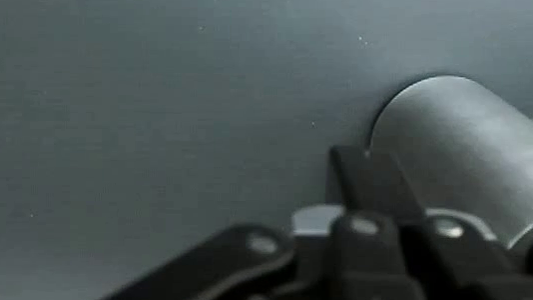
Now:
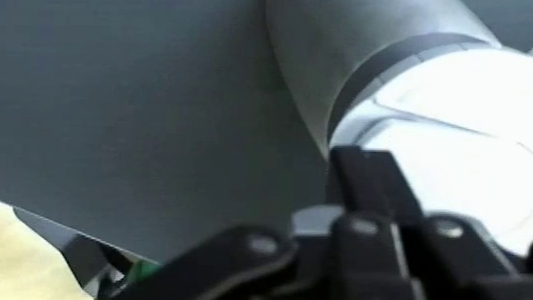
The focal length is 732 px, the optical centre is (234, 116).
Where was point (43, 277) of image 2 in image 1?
out of view
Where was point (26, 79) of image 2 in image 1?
[160, 248]
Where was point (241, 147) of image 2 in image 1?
hidden
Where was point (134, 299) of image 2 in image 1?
on the gripper
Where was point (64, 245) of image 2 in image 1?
out of view
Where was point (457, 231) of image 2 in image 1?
on the gripper
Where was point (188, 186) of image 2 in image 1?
out of view
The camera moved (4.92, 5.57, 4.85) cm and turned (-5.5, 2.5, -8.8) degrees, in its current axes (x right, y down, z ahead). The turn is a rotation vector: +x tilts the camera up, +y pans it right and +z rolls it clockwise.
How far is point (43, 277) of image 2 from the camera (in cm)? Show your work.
Match in image 1: out of view, so can't triangulate
Depth ≈ 142.0 cm
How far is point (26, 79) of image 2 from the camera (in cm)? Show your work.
Match in image 1: (160, 248)
Lens distortion: small
Corrected for the turn = (160, 248) rotated by (5.5, -2.5, 8.8) degrees = (115, 162)
Shift in x = 115 − 26 = 89 px
Pixels from centre = 115 − 234 = -119 px
Depth = (focal length × move right − pixels from centre × move ahead) ÷ shift = (732 × 4.92 − (-119) × 4.85) ÷ 89 = (3601.44 − (-577.15)) ÷ 89 = 4178.59 ÷ 89 = 47.0 cm
